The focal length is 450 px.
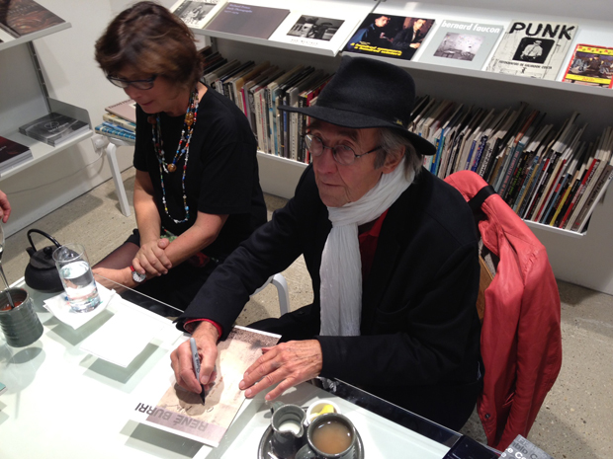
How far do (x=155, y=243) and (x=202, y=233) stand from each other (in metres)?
0.19

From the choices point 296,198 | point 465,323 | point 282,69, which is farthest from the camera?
point 282,69

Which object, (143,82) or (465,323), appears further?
(143,82)

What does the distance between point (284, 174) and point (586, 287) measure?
1814 mm

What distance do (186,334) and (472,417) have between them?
1249 mm

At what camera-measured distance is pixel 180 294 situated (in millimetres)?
1577

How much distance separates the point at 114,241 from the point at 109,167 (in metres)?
0.78

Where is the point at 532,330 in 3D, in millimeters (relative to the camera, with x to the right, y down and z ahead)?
(522, 233, 1049)

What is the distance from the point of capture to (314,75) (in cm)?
240

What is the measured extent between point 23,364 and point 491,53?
191 cm

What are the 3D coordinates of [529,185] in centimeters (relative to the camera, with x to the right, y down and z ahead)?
(97, -19, 197)

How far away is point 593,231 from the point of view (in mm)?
2166

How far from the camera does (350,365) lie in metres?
1.02

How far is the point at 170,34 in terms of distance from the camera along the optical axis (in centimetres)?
134

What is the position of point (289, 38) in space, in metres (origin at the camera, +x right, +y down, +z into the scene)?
(-0.08, -0.89, 2.11)

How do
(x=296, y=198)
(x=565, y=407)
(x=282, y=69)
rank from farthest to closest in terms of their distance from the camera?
(x=282, y=69), (x=565, y=407), (x=296, y=198)

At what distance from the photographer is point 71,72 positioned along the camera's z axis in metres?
2.73

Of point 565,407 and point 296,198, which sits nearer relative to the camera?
point 296,198

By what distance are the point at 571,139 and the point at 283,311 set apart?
4.61ft

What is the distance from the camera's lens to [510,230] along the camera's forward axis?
42.6 inches

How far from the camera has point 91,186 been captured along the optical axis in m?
3.13

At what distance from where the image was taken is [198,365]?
37.0 inches

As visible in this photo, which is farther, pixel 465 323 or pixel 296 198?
pixel 296 198
